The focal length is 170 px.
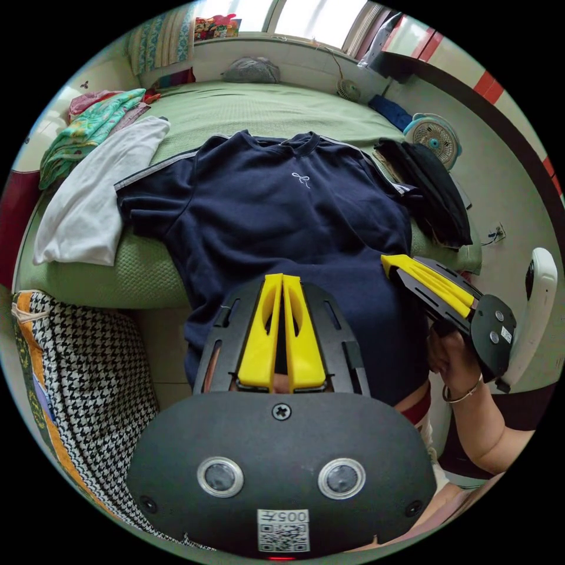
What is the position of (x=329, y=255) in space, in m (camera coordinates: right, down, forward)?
(0.074, -0.053, 0.273)

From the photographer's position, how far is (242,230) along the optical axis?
9.74 inches

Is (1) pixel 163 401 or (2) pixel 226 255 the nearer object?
(2) pixel 226 255

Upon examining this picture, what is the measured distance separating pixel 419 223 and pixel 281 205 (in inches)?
14.82

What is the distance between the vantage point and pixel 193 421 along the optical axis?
41mm

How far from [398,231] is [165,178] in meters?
0.496

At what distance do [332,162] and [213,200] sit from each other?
0.300 metres

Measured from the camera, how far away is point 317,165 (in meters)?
0.318

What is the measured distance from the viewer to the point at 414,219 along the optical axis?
13.42 inches

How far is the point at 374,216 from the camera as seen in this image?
303 millimetres

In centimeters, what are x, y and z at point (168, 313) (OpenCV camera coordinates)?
(-50.8, 12.1, 60.5)

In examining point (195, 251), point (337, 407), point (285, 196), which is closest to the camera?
point (337, 407)

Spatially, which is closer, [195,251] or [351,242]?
[195,251]

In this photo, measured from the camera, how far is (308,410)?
4.8 cm

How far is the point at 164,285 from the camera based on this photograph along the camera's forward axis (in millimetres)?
236

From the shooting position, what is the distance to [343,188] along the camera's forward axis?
0.310 m

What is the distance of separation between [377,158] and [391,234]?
327 millimetres

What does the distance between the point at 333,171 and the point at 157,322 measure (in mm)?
840

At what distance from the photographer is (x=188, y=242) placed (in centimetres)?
22.4

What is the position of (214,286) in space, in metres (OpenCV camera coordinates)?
(-0.101, 0.000, 0.222)

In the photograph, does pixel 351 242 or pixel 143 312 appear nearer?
pixel 351 242

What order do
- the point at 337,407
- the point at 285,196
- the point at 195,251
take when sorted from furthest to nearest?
the point at 285,196 > the point at 195,251 > the point at 337,407

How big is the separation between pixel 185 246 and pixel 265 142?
1.034 ft
